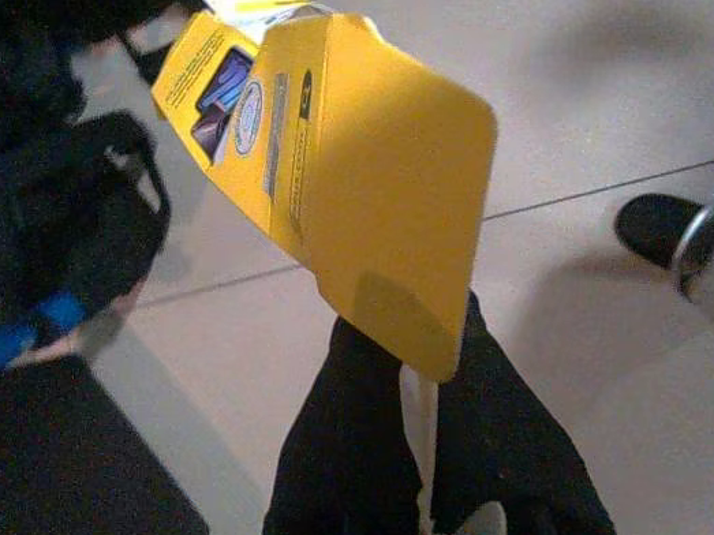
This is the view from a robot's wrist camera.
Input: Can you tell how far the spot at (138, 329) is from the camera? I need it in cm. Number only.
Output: 87.7
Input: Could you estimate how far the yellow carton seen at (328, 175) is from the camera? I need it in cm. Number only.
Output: 7.8
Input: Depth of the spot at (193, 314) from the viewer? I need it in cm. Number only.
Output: 82.1
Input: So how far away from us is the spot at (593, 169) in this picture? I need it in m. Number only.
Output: 0.585
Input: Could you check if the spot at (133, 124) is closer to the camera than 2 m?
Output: Yes
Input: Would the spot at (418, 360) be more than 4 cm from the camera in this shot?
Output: Yes
